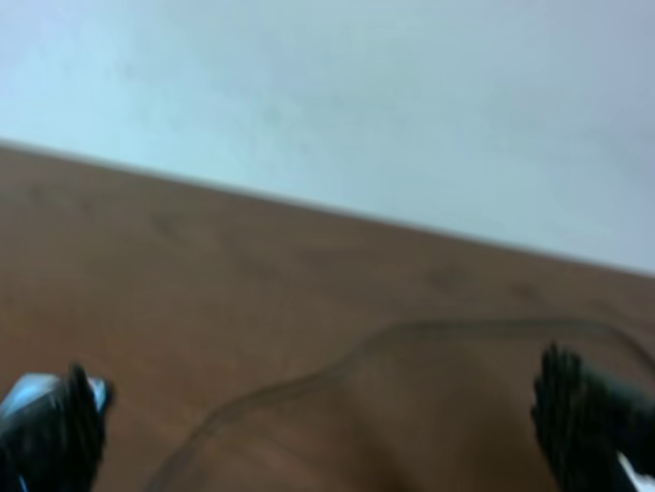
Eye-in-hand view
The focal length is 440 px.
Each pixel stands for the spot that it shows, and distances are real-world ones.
How far off is the point at (326,209) from the point at (242,79)? No need to be exact. Reply in plain English.
Answer:
~0.19 m
How far off is the point at (433,43) from the point at (307,235)? No need to be exact. Reply in plain English.
Answer:
~0.25 m
How far off is the point at (261,201) from the point at (551,313)? No need to be exact. Reply in plain English.
Answer:
~0.36 m
